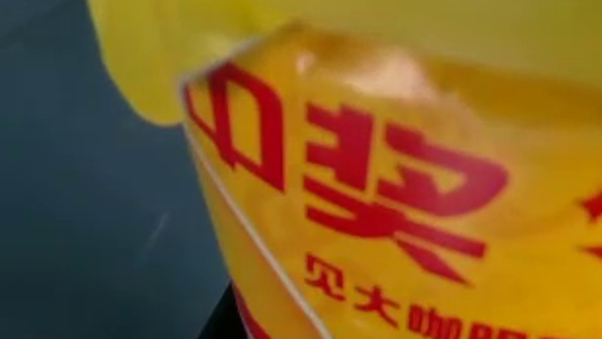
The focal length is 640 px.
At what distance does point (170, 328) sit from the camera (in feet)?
0.732

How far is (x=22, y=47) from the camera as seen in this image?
0.268 meters

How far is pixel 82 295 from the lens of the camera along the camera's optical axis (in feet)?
0.741

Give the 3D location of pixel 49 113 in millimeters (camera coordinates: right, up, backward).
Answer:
(-92, 20, -257)

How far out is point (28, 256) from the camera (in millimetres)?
231

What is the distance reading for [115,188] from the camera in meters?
0.246

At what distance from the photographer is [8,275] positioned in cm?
22.7

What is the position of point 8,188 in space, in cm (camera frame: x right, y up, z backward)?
(-10.1, -0.7, -24.2)

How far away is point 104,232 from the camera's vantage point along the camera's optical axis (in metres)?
0.237

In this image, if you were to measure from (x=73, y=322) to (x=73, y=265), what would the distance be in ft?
0.065

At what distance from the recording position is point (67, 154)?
0.250 metres

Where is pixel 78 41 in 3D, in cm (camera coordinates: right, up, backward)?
(-8.6, 4.9, -27.2)

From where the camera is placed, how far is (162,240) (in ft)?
0.780

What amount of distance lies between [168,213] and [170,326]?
0.042 meters

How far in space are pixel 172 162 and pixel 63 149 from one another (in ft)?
0.126
